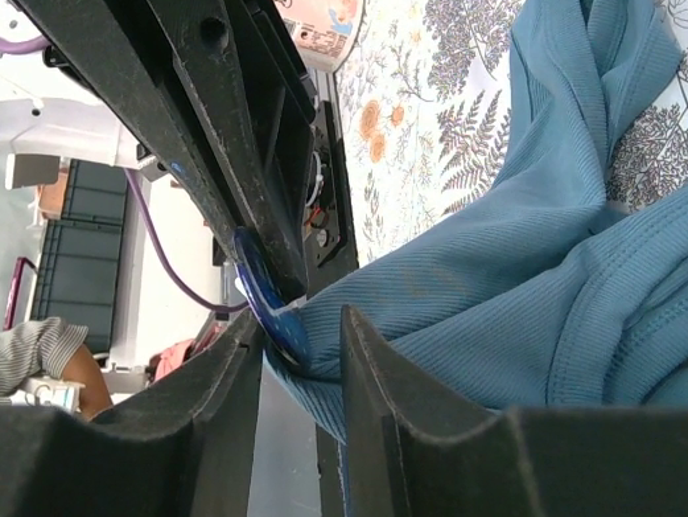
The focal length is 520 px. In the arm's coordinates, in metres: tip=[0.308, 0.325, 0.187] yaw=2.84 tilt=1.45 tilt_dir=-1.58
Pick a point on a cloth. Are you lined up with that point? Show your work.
Cloth: pixel (536, 298)
Where the gripper would land if lowered straight down: (480, 334)
Offset right in the image ≈ 0.003 m
Offset up in the image ≈ 0.015 m
Image right, in the arm's axes = (cos(yaw), sin(yaw)) = (cos(2.84), sin(2.84)) = (-0.955, 0.297)
Image up, in the arm's axes = (-sin(yaw), cos(yaw)) = (-0.297, -0.955)
Move = offset right × image right + offset up × image up = 0.003 × (-0.955, 0.297) + 0.015 × (-0.297, -0.955) = (-0.007, -0.013) m
Goal = tip + move = (0.308, 0.325) + (-0.007, -0.013) = (0.301, 0.312) m
Distance to move = √((-0.007)² + (-0.013)²) = 0.015 m
Lined up (within 0.02 m)? 0.015 < 0.02, so yes
